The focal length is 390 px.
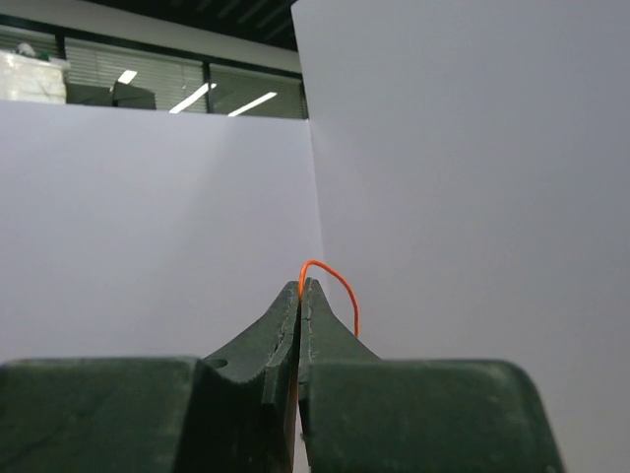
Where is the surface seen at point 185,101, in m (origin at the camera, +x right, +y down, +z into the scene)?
(-1.270, -1.335, 3.738)

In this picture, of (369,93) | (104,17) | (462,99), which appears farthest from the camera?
(104,17)

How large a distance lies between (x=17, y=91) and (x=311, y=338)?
72.53 inches

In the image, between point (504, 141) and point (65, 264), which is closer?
point (504, 141)

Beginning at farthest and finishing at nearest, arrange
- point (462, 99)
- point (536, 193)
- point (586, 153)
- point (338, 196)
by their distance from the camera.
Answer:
1. point (338, 196)
2. point (462, 99)
3. point (536, 193)
4. point (586, 153)

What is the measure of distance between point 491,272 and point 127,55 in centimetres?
383.6

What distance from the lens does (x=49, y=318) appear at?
564 millimetres

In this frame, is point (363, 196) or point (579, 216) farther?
point (363, 196)

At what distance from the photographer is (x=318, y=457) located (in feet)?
0.10

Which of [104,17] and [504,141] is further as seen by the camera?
[104,17]

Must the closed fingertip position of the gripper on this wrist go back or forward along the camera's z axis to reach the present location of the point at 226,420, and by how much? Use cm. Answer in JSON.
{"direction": "back", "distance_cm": 10.6}

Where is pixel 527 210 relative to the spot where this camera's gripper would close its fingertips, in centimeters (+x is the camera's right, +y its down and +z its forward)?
(29.1, -5.8, 37.6)

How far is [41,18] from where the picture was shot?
303.5cm

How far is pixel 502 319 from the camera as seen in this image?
579 millimetres

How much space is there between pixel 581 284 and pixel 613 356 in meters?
0.10

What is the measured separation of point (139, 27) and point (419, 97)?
375.1cm

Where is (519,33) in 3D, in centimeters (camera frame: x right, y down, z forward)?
(25.7, -26.2, 48.9)

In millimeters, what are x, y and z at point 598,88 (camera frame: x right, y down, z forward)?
(324, -173, 441)

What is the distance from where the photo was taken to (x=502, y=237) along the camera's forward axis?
558 mm

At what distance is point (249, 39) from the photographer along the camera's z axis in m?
4.08

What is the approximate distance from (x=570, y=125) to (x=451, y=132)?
160mm

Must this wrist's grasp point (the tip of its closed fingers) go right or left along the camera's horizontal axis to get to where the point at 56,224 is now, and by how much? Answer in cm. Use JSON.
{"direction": "left", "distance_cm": 37.9}

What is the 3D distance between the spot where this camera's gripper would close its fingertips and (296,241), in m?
0.67

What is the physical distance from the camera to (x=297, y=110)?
14.801 feet

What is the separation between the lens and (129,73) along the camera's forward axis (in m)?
3.44

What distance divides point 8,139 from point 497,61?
2.218ft

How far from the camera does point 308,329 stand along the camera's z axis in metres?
0.10
